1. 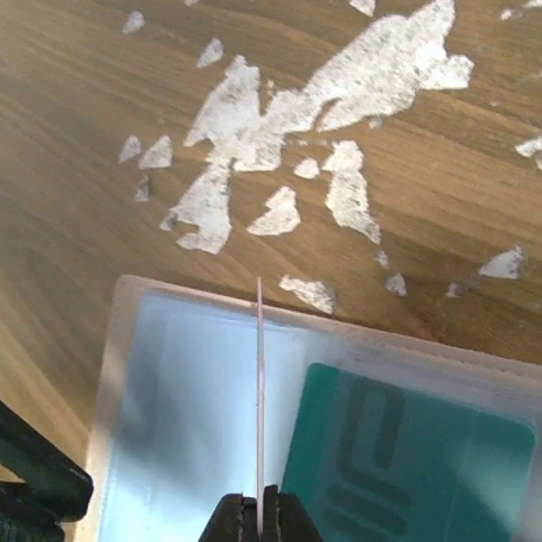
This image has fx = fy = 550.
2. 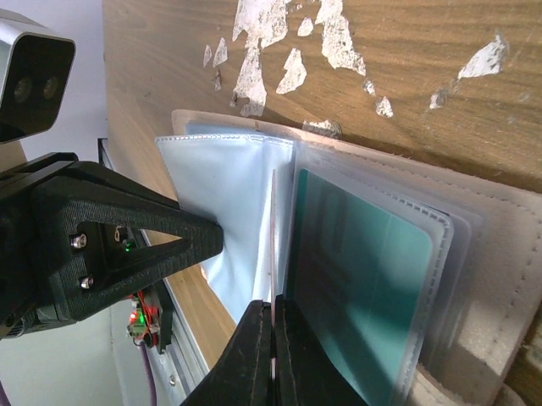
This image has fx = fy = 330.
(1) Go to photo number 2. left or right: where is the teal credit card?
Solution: right
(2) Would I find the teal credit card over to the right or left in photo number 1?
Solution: right
